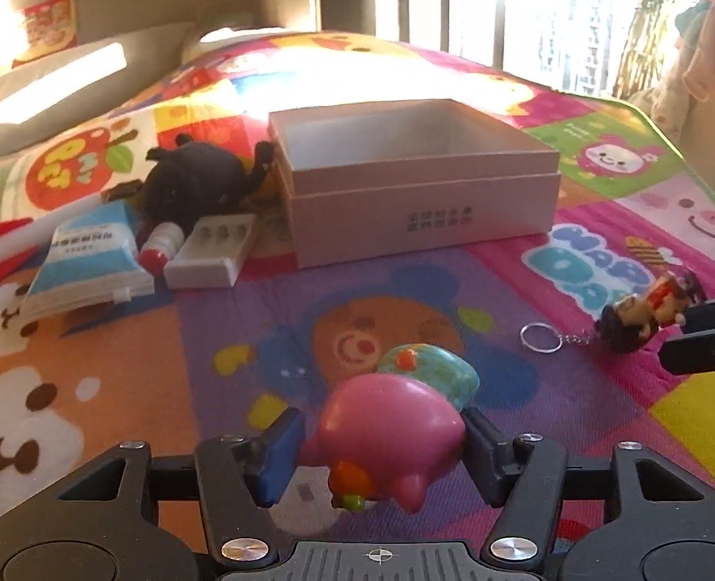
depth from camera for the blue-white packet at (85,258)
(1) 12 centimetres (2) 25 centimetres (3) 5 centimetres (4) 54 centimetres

(2)

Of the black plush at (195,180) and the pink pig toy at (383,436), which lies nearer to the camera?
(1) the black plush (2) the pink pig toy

(2)

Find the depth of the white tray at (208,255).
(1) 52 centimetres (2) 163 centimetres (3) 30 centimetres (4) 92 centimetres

(3)

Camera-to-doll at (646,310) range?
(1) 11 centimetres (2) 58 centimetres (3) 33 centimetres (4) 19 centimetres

(4)

